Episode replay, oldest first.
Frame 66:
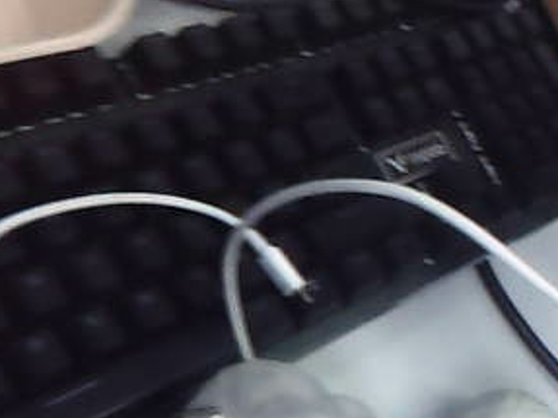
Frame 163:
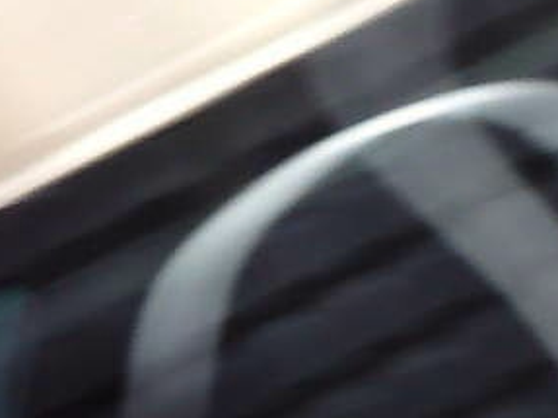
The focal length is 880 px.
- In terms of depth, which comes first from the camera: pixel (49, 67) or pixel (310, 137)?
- Pixel (310, 137)
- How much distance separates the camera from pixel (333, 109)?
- 191 millimeters
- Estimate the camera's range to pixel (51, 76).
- 230 millimeters
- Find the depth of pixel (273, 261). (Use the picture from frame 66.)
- 321 millimeters
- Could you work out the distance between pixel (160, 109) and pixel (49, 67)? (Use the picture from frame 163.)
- 46 millimeters
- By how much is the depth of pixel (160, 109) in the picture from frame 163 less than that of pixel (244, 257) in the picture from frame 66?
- 126 millimeters
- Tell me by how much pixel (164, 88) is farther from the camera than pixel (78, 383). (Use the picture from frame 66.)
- 67 millimeters
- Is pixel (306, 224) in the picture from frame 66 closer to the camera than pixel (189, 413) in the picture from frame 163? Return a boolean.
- False
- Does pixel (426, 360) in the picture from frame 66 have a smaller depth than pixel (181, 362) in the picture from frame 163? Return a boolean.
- False
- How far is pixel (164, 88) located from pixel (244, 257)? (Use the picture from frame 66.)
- 72 millimeters
